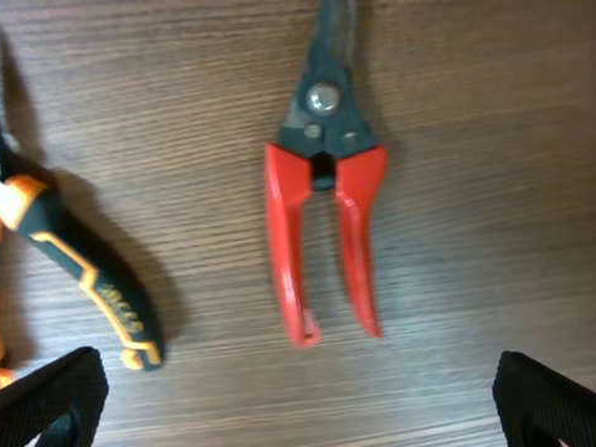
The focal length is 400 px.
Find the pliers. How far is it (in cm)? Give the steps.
Location: (324, 155)
Opposite edges: (266, 173), (383, 173)
Size in pixels = 383 - 266 = 117 px
Actual size ≈ 4.9 cm
Depth = focal length · actual size / size in pixels = 400 · 4.9 / 117 = 16.8 cm
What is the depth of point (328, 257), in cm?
19.6
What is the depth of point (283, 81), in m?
0.169
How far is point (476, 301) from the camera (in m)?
0.210
